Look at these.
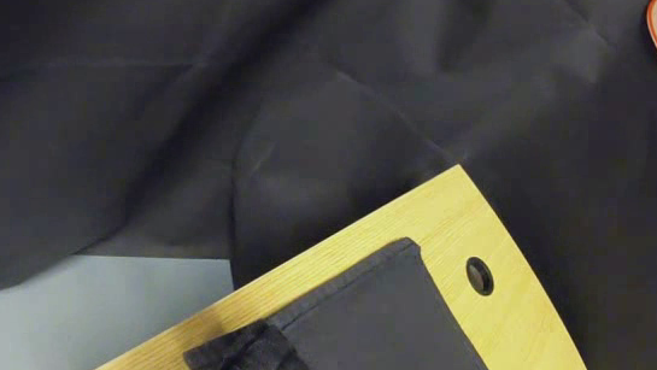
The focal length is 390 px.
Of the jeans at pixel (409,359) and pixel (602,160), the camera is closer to the jeans at pixel (409,359).
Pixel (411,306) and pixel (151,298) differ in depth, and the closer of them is pixel (411,306).
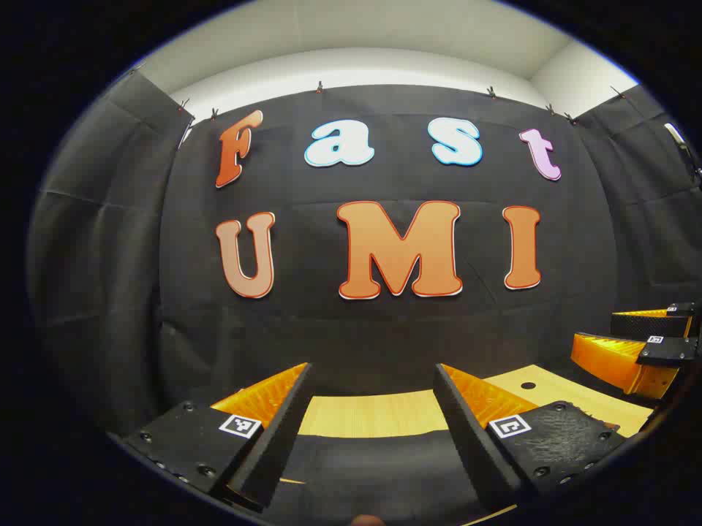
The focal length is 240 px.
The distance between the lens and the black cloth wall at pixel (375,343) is 70.0 centimeters.
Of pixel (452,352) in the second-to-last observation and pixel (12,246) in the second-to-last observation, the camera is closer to pixel (452,352) in the second-to-last observation.
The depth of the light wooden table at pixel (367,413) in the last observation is 58.6 centimeters.
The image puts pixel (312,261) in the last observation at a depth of 72.1 centimeters.
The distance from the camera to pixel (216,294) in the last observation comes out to 76.3 centimeters.
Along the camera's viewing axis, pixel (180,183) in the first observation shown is 80.7 centimeters out.
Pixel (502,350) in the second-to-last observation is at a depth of 40.9 centimeters.
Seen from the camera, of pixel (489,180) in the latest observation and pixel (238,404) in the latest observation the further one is pixel (489,180) in the latest observation.
